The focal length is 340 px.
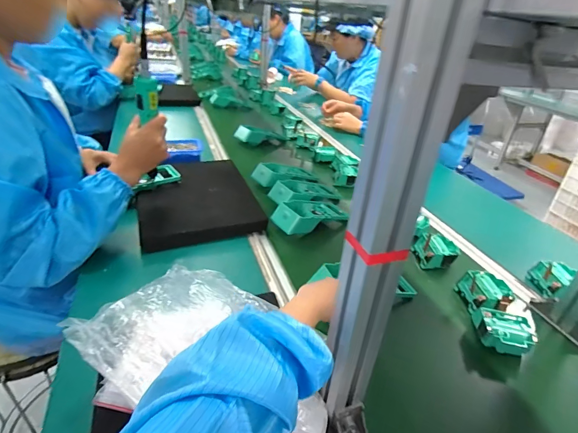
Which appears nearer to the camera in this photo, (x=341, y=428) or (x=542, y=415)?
(x=341, y=428)

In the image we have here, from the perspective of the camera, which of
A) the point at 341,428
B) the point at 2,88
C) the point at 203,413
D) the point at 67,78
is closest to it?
the point at 203,413

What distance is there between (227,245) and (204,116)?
98.3cm

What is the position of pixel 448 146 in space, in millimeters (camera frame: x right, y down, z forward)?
(649, -284, 1325)

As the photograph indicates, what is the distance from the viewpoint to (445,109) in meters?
0.218

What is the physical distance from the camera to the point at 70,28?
55.42 inches

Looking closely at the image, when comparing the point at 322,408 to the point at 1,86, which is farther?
the point at 1,86

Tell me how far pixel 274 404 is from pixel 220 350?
60 mm

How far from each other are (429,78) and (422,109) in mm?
19

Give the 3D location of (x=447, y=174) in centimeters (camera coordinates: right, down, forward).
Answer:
(65.5, -17.1, 134.0)

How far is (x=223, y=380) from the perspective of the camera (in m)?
0.251

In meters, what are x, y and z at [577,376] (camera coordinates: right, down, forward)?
(0.437, 0.243, 0.478)

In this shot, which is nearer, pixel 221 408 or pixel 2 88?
pixel 221 408

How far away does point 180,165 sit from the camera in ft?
3.058

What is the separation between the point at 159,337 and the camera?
42.5 centimetres

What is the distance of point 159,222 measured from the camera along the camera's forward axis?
0.683m

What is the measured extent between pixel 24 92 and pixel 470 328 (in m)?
0.814

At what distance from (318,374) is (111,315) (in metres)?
0.275

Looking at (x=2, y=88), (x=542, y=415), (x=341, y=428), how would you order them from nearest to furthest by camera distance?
(x=341, y=428), (x=542, y=415), (x=2, y=88)

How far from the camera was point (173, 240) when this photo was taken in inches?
26.53

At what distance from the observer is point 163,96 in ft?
5.491

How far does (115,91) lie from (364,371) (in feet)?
5.186

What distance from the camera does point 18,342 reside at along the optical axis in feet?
2.516
